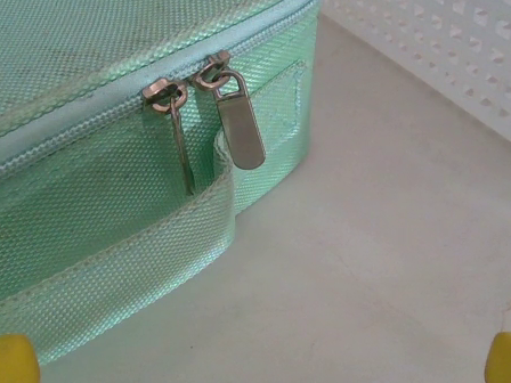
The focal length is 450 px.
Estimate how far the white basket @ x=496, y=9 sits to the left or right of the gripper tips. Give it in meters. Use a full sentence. The TCP must translate sideways to align with the white basket @ x=496, y=9, by 0.087 m to the right.
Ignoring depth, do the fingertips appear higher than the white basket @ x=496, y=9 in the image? No.
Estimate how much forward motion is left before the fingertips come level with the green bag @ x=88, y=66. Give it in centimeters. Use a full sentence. The forward offset of the green bag @ x=88, y=66 from the gripper's fingertips along the tool axis is 4.4 cm.
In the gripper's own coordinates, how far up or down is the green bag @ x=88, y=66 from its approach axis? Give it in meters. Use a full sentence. In the tool frame, the vertical correction needed to align with the green bag @ x=88, y=66 is 0.052 m up.
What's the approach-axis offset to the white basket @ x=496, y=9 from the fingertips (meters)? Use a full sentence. Looking down the gripper's axis, the fingertips are behind the white basket @ x=496, y=9 by 0.107 m.
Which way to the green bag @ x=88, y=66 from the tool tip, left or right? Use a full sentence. To grasp the green bag @ x=88, y=66, the jaws have to slide left.
